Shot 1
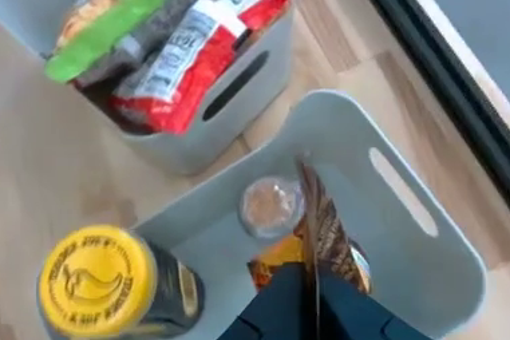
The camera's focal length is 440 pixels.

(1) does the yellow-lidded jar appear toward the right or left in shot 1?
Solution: left
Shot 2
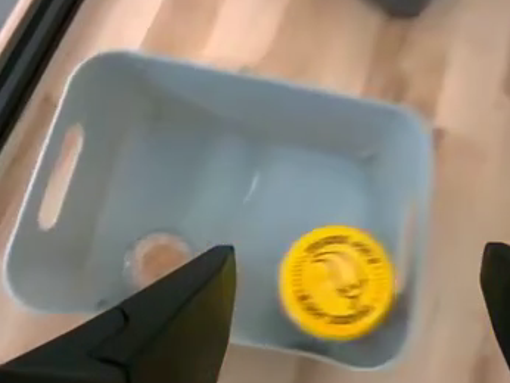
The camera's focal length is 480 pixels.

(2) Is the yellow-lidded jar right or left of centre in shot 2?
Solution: right
